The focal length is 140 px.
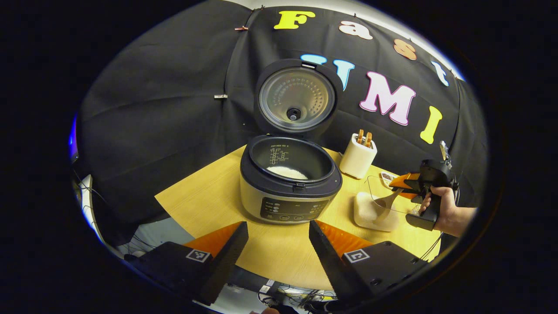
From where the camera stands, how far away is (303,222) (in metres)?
0.30

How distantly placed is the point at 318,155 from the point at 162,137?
2.617 ft

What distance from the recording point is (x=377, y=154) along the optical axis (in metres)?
0.74

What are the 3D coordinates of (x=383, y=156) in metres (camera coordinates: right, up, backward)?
(0.685, 0.020, -0.730)

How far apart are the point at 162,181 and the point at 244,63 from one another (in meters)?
1.04

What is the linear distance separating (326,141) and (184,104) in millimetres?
901

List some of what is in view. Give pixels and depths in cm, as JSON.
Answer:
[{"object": "wooden table", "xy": [205, 196], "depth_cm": 35.6}, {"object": "container", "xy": [364, 215], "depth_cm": 32.6}, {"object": "rice cooker", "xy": [290, 183], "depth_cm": 24.7}]

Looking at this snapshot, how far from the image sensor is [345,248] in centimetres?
7.8

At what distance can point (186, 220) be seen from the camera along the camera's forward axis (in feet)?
0.87

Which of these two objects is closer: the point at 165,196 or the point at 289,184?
the point at 289,184

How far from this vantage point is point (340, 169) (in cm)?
60.2

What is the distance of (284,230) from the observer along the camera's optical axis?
30.9 centimetres

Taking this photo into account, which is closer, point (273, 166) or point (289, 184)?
point (289, 184)

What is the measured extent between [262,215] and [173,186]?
318mm

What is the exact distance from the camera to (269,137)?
0.40m

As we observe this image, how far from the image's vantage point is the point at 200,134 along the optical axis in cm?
81.1

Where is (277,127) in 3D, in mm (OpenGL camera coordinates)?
(-4, 107, -401)
